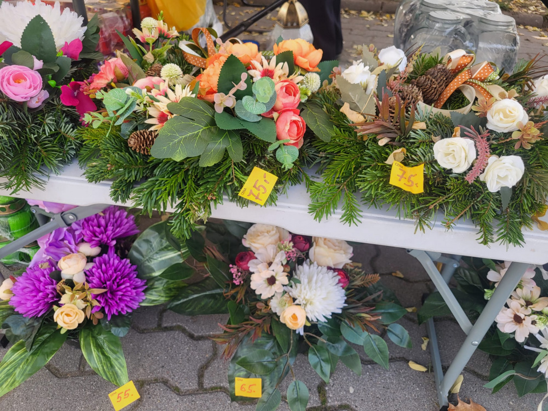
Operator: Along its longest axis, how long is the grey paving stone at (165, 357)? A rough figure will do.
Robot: 20 cm
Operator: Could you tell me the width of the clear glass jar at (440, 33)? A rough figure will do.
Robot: 10 cm
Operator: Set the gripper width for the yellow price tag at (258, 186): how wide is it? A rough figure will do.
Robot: 4 cm
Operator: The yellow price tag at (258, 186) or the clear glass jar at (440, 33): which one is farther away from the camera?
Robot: the clear glass jar
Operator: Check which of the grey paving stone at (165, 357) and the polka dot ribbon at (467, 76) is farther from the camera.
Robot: the grey paving stone
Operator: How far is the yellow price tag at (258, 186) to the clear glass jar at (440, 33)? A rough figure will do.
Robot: 69 cm
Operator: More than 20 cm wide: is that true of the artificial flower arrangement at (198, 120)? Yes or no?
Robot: yes
